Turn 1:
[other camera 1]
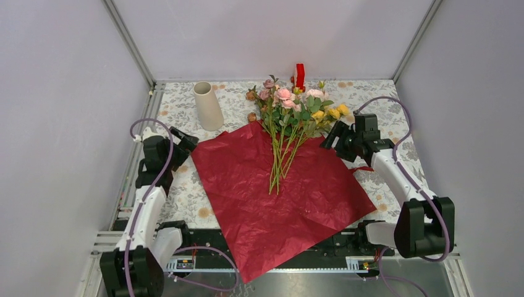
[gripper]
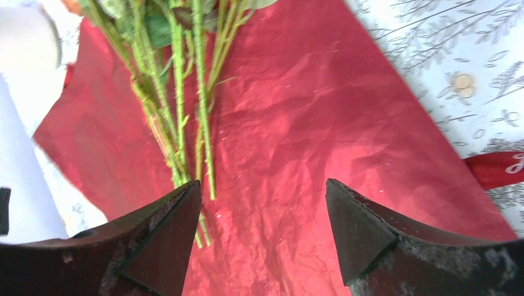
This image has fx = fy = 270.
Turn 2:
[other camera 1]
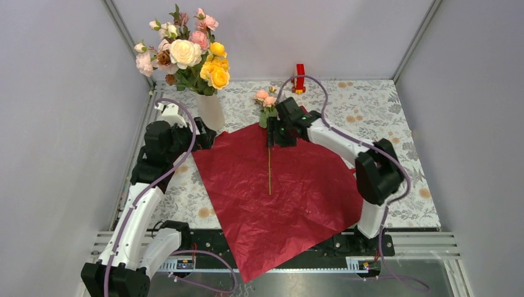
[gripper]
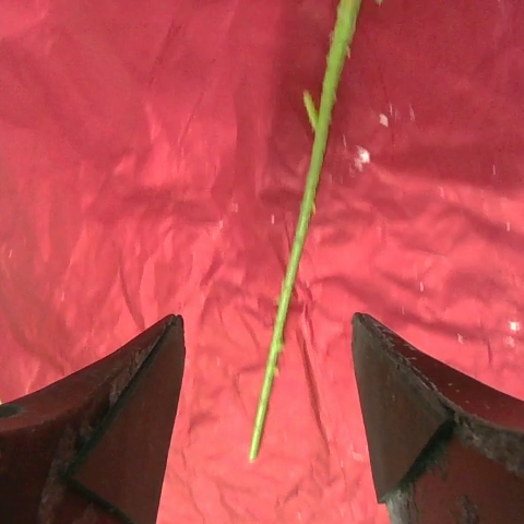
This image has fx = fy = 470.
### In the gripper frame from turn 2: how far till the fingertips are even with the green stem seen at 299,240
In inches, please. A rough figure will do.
3 inches

